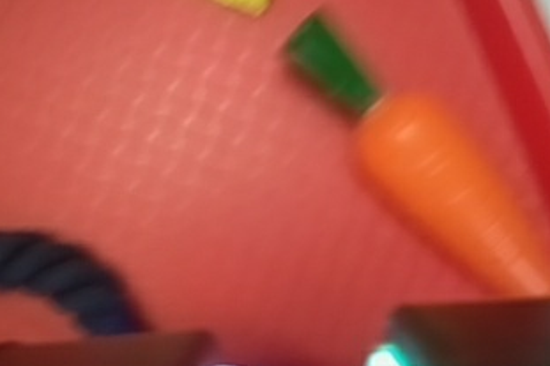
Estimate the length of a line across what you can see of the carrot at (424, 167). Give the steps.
Actual size: about 3.2 cm
Opposite edges: (389, 203), (462, 129)
Size in pixels = sqrt((462 - 389)^2 + (203 - 129)^2) = 104 px
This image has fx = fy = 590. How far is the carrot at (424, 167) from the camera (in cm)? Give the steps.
Depth = focal length * actual size / size in pixels = 590 * 3.2 / 104 = 18.2 cm
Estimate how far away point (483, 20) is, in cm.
19.0
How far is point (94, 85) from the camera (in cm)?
18.3
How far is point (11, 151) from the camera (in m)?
0.179
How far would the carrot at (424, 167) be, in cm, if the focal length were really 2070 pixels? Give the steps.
Depth = focal length * actual size / size in pixels = 2070 * 3.2 / 104 = 63.7 cm
